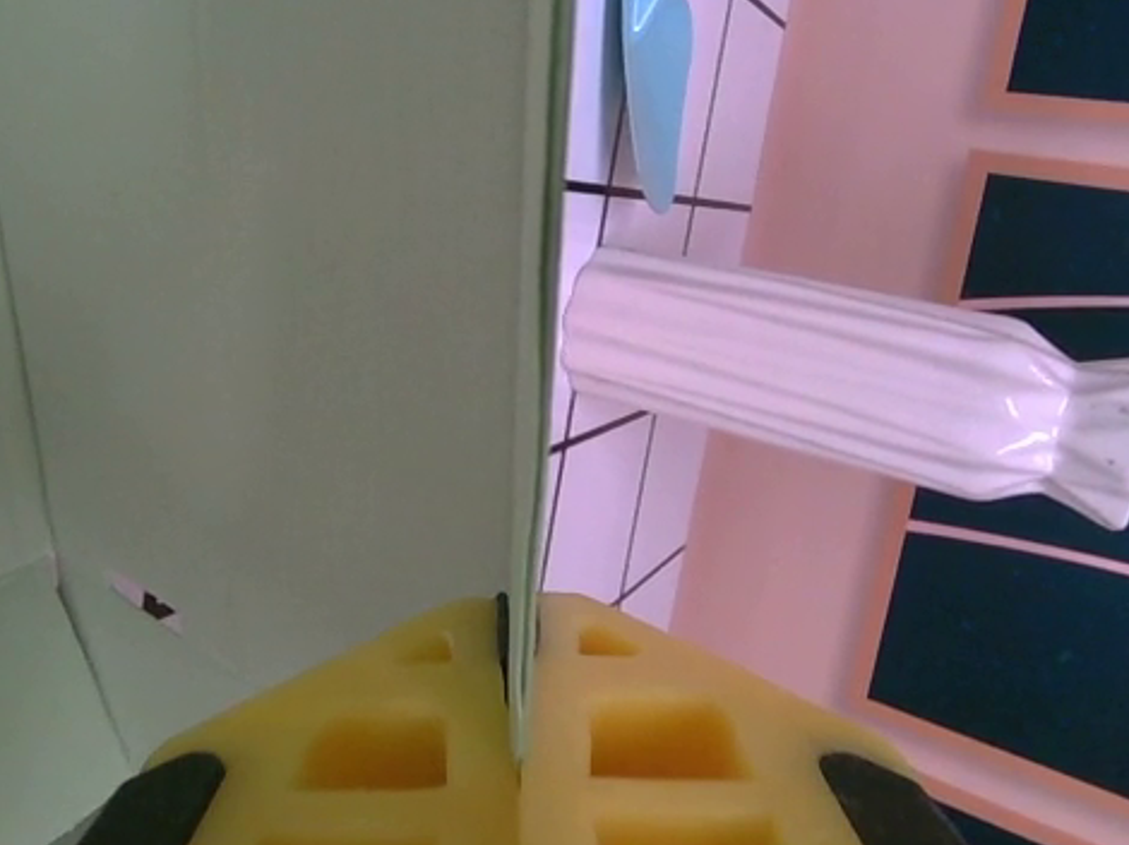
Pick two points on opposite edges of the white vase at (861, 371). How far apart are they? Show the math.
Physical size ≈ 5.4 cm
Opposite edges: (838, 458), (882, 296)
Apparent size = √((882 − 838)² + (458 − 296)²) = 168 px
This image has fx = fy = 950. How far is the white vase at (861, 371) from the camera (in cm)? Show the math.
Distance = focal length × physical size ÷ apparent size = 950 × 5.4 ÷ 168 = 30.5 cm
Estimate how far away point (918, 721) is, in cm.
53.7
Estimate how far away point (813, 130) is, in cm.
54.0
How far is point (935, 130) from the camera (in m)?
0.513
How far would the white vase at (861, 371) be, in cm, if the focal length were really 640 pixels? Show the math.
Distance = focal length × physical size ÷ apparent size = 640 × 5.4 ÷ 168 = 20.6 cm
